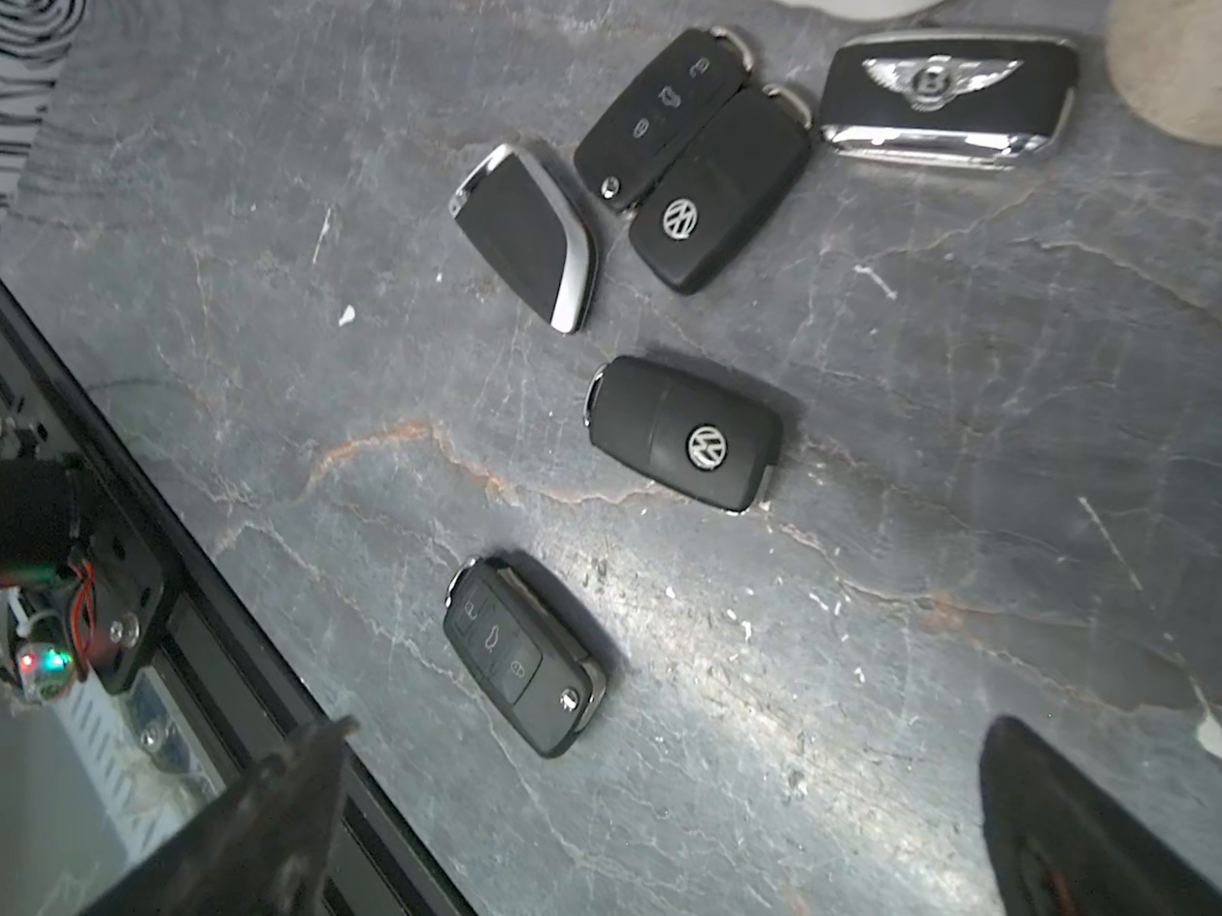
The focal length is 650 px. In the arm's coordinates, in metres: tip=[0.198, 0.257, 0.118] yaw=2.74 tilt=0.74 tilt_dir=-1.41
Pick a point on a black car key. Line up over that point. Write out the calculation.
Black car key: pixel (686, 431)
Spot straight below the gripper: (832, 599)
Offset right in the picture: about -0.039 m
Offset up in the picture: about 0.046 m
Picture right, in the arm's axes = (cos(yaw), sin(yaw)) = (cos(2.74), sin(2.74)) = (-0.920, 0.391)
Picture up, in the arm's axes = (-sin(yaw), cos(yaw)) = (-0.391, -0.920)
Move = offset right * picture right + offset up * picture up = -0.039 * (-0.920, 0.391) + 0.046 * (-0.391, -0.920) = (0.018, -0.058) m
Target = tip + move = (0.198, 0.257) + (0.018, -0.058) = (0.216, 0.199) m
Length of the move = sqrt(0.018^2 + (-0.058)^2) = 0.061 m
Lined up before the move (within 0.02 m)? 0.061 >= 0.02, so no
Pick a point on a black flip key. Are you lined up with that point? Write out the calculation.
Black flip key: pixel (511, 209)
Spot straight below the gripper: (832, 599)
Offset right in the picture: about -0.114 m
Offset up in the picture: about 0.127 m
Picture right, in the arm's axes = (cos(yaw), sin(yaw)) = (cos(2.74), sin(2.74)) = (-0.920, 0.391)
Picture up, in the arm's axes = (-sin(yaw), cos(yaw)) = (-0.391, -0.920)
Move = offset right * picture right + offset up * picture up = -0.114 * (-0.920, 0.391) + 0.127 * (-0.391, -0.920) = (0.055, -0.161) m
Target = tip + move = (0.198, 0.257) + (0.055, -0.161) = (0.253, 0.096) m
Length of the move = sqrt(0.055^2 + (-0.161)^2) = 0.170 m
Lined up (within 0.02 m)? 0.170 >= 0.02, so no
